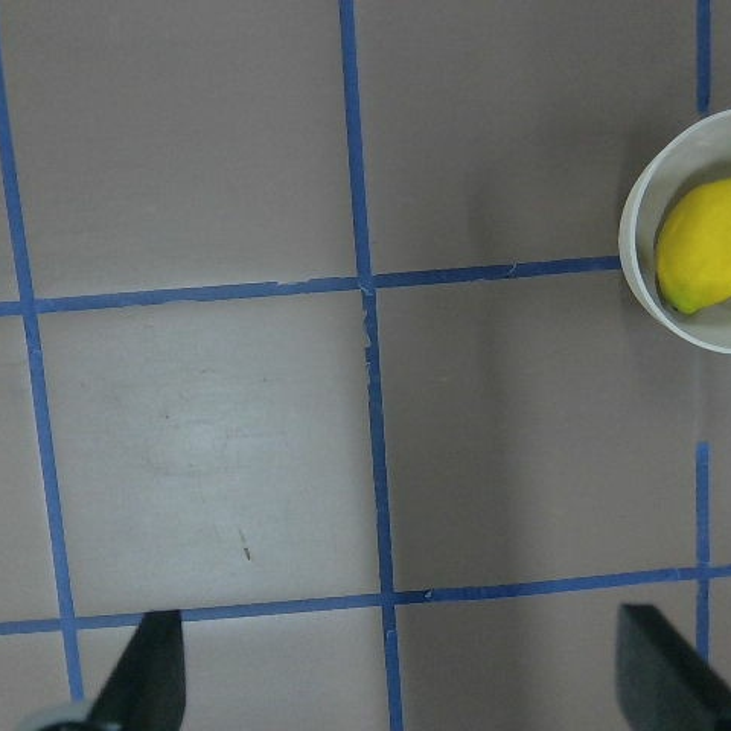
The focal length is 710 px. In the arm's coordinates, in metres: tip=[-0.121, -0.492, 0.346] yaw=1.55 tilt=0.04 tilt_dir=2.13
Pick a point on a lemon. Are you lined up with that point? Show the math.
Lemon: pixel (718, 235)
Spot straight below the gripper: (347, 402)
Gap right in the picture: about 0.233 m
Gap up in the picture: about 0.109 m
Picture right, in the arm's axes = (cos(yaw), sin(yaw)) = (cos(1.55), sin(1.55)) = (0.021, 1.000)
Picture up, in the arm's axes = (-sin(yaw), cos(yaw)) = (-1.000, 0.021)
Move = gap right * picture right + gap up * picture up = 0.233 * (0.021, 1.000) + 0.109 * (-1.000, 0.021) = (-0.104, 0.235) m
Goal = tip + move = (-0.121, -0.492) + (-0.104, 0.235) = (-0.225, -0.257) m
Length of the move = sqrt((-0.104)^2 + 0.235^2) = 0.257 m
Lined up (within 0.02 m)? 0.257 >= 0.02, so no
